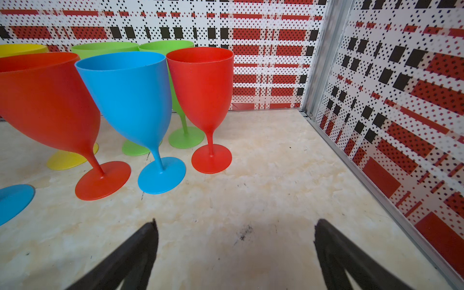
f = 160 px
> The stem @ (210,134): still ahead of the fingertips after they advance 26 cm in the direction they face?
No.
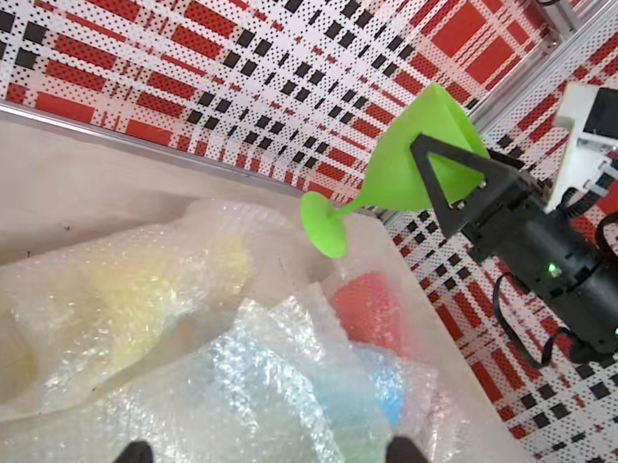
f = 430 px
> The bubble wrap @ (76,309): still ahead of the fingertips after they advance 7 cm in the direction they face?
Yes.
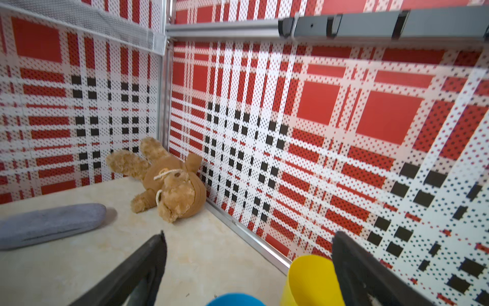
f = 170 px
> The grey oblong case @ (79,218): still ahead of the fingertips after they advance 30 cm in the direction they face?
No.
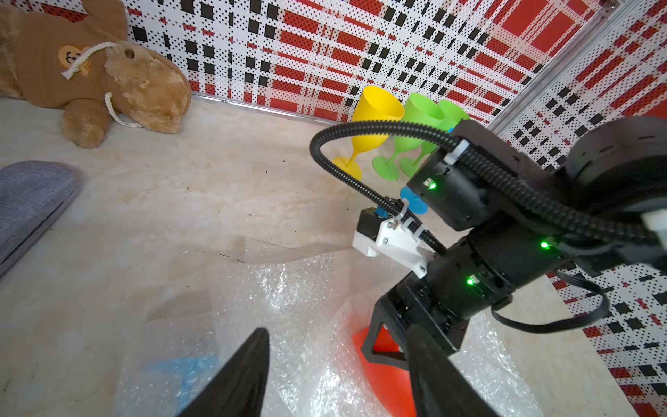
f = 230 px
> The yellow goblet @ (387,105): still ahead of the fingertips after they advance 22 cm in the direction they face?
Yes.
